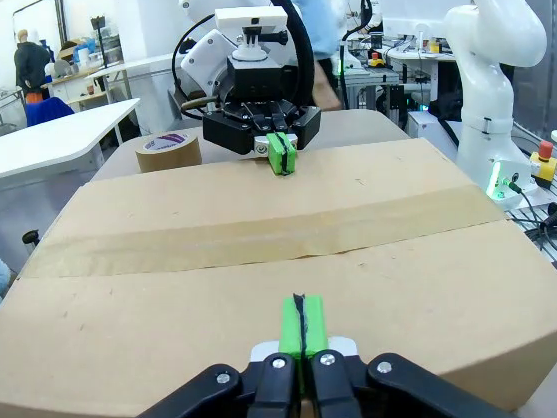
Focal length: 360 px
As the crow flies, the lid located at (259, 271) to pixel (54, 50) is 5628 millimetres.
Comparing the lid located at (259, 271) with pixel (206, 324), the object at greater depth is the lid located at (259, 271).
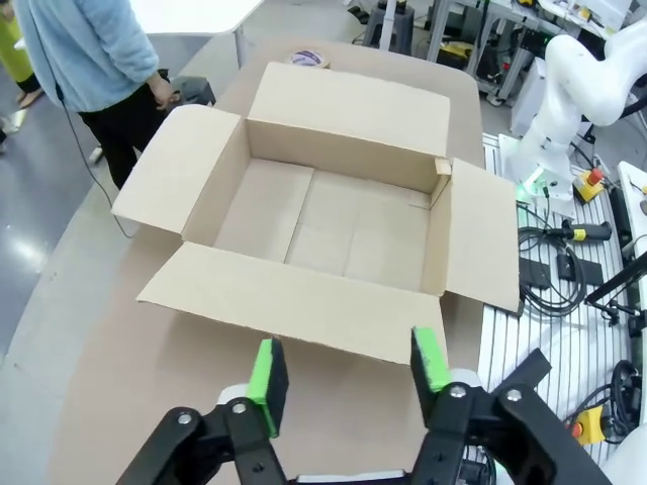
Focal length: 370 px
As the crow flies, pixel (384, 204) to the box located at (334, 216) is 94 millimetres.
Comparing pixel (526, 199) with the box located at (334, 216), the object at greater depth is pixel (526, 199).
